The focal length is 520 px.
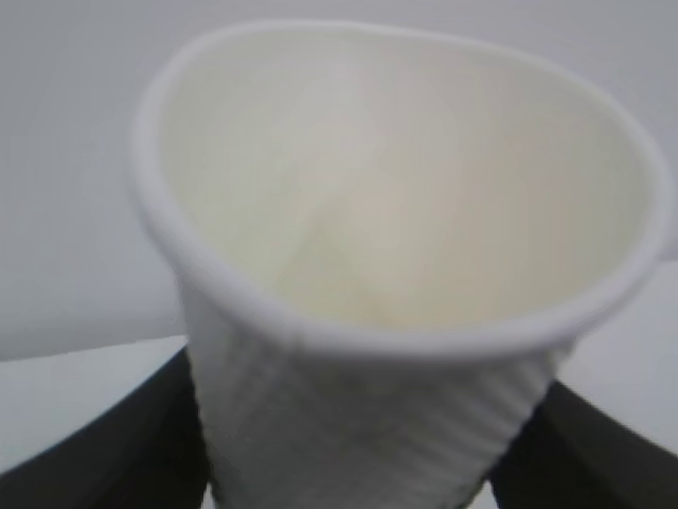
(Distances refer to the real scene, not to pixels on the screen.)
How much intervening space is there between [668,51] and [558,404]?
272 millimetres

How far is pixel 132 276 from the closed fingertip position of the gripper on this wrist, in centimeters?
19.4

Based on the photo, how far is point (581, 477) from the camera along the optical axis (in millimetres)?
72

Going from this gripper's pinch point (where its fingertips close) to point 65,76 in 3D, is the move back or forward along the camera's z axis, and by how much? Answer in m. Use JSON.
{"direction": "forward", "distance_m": 0.093}

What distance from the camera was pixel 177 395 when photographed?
0.091m

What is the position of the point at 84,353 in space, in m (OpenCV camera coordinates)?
(-0.132, 0.060, 0.271)

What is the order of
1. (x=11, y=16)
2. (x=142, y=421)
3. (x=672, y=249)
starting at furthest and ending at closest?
(x=672, y=249) → (x=11, y=16) → (x=142, y=421)

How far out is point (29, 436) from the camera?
22.7cm

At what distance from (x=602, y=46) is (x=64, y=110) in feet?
0.850

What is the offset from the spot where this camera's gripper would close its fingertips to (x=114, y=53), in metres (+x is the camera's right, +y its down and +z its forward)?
(-0.093, -0.106, 0.093)

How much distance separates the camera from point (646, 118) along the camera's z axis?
1.008 feet

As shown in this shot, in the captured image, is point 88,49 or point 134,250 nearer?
point 88,49

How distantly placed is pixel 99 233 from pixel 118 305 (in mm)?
49

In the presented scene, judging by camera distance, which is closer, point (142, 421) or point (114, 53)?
point (142, 421)

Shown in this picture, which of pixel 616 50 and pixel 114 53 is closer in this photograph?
pixel 114 53

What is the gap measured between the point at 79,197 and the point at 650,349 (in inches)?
12.10

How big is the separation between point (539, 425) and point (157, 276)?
23.7cm

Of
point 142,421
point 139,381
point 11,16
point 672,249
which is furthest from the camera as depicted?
point 672,249

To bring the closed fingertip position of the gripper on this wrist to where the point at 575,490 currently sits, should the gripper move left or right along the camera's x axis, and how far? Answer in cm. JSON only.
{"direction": "right", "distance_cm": 3.1}

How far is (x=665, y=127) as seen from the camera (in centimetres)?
31.5

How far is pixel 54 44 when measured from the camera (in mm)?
205

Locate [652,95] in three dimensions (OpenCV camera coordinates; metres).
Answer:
(0.177, -0.080, 0.298)

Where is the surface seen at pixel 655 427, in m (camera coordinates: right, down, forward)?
(0.147, 0.089, 0.244)

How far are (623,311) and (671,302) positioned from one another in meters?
0.036

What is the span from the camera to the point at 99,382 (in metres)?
0.253

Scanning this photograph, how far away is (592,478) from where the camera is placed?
69mm

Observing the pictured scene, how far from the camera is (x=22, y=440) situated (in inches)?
8.86
